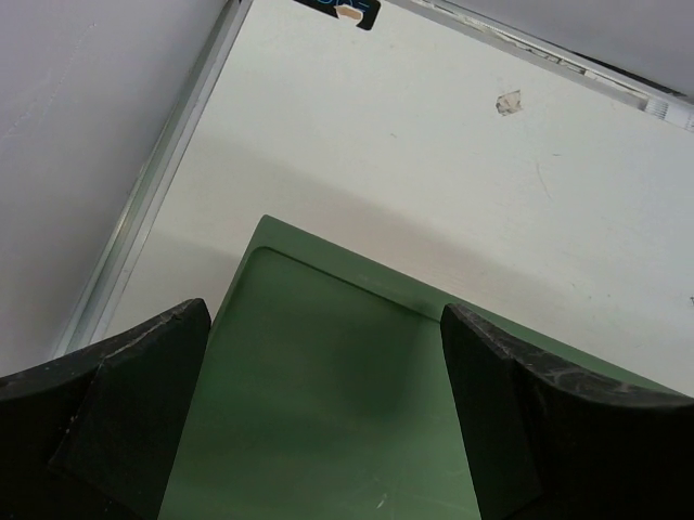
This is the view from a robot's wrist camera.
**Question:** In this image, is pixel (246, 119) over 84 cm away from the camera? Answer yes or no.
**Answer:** No

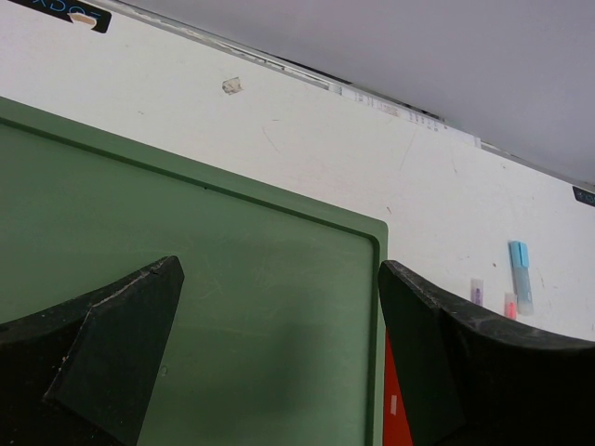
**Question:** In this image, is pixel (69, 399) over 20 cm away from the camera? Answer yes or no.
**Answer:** No

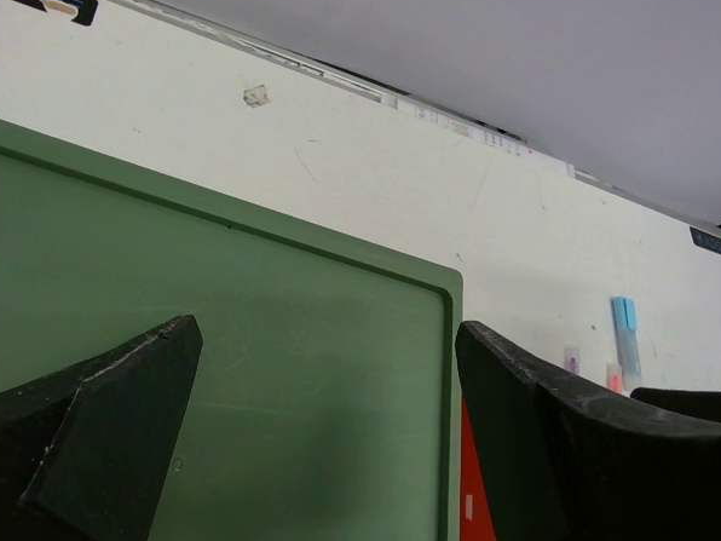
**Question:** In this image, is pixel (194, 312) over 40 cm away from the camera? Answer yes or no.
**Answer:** No

